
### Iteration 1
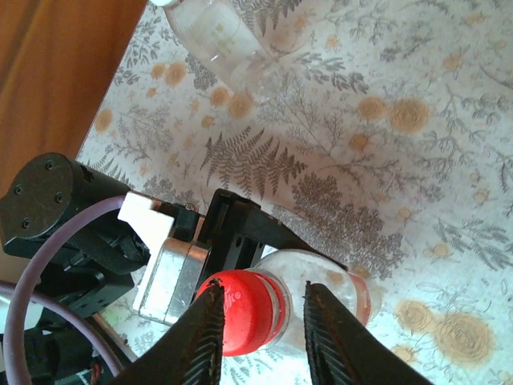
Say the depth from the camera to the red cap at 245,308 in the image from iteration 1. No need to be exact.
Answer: 4 inches
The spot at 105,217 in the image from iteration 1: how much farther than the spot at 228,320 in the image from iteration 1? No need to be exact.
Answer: 4 inches

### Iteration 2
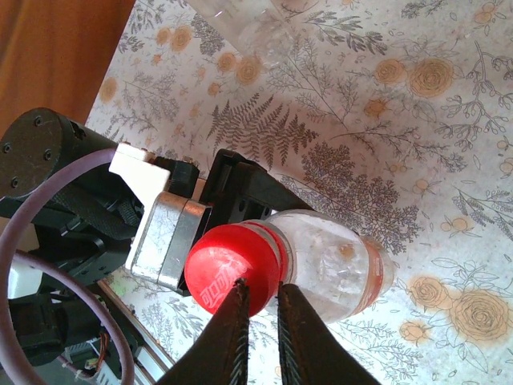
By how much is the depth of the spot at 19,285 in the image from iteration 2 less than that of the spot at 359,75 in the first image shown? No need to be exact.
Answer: 5 inches

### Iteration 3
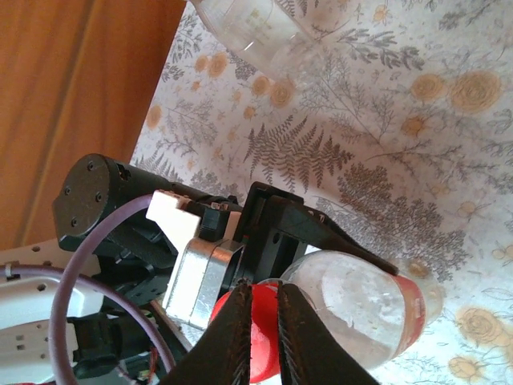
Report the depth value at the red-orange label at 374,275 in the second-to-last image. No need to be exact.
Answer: 7 inches

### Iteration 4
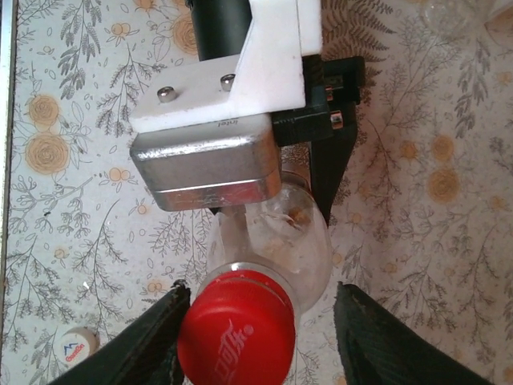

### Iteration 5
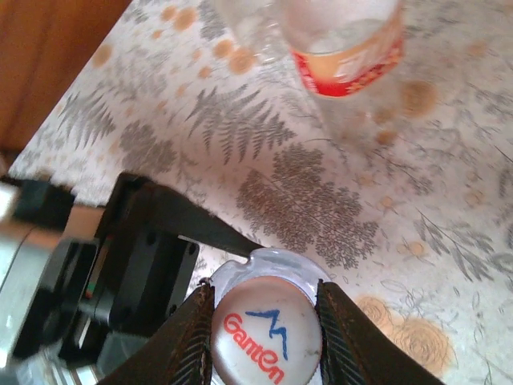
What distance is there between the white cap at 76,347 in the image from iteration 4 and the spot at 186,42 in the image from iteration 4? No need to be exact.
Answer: 12 inches
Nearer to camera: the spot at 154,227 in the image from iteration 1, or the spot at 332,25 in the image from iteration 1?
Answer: the spot at 154,227 in the image from iteration 1
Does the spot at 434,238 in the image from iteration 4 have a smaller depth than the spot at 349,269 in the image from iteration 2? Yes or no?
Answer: no
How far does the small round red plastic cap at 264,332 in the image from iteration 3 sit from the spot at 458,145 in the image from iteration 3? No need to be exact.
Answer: 11 inches
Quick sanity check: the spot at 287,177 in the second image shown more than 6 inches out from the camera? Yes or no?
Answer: yes
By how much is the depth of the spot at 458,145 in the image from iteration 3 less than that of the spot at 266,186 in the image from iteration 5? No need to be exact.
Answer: 2 inches
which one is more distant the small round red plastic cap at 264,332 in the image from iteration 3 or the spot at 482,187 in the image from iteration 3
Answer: the spot at 482,187 in the image from iteration 3
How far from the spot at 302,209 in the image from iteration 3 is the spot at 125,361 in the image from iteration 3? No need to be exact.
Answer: 20 inches
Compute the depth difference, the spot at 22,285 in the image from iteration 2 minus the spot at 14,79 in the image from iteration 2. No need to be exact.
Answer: -11 inches
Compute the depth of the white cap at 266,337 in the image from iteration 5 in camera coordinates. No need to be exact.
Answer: 3 inches
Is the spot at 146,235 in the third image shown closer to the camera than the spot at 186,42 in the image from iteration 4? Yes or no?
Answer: yes
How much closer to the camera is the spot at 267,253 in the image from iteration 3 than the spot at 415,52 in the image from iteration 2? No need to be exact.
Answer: 4 inches
